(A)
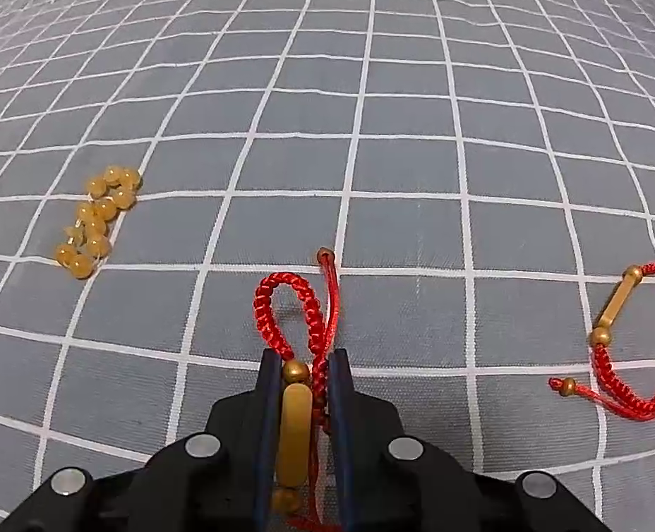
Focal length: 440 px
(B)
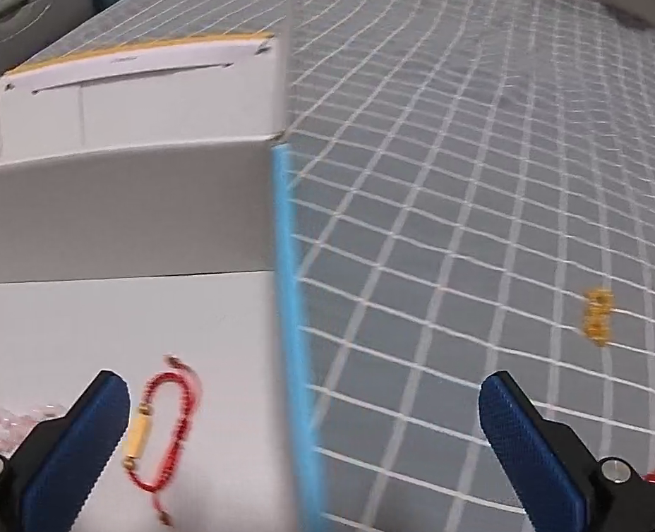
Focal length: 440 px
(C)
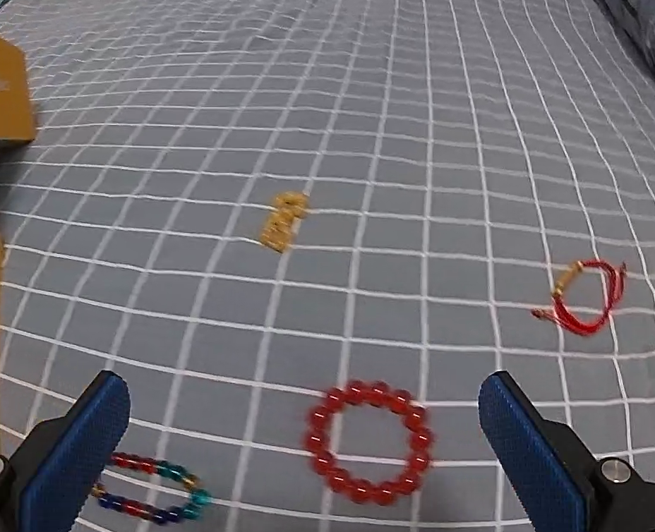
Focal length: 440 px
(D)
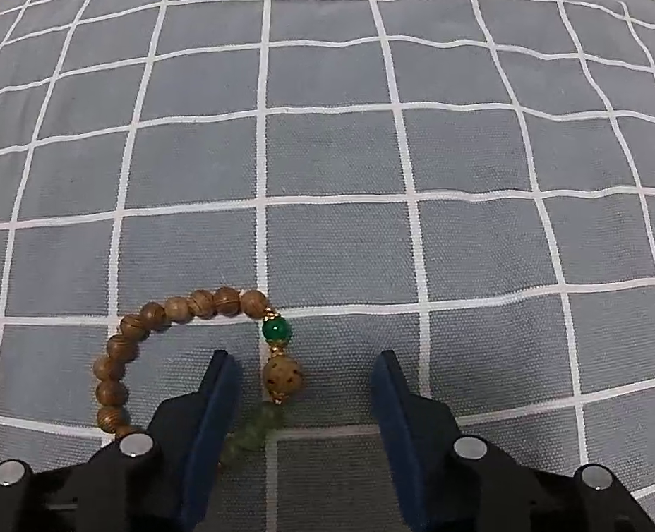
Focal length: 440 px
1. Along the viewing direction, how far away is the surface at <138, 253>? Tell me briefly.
Close to 13 cm.
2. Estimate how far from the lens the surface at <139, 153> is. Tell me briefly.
Close to 14 cm.
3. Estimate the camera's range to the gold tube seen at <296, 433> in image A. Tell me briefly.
Looks like 10 cm.
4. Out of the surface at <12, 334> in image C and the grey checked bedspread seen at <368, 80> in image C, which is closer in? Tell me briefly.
The surface at <12, 334> in image C, I think.
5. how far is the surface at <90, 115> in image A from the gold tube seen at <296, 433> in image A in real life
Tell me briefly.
22 cm
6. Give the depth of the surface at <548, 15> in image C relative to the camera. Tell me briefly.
64 cm from the camera.
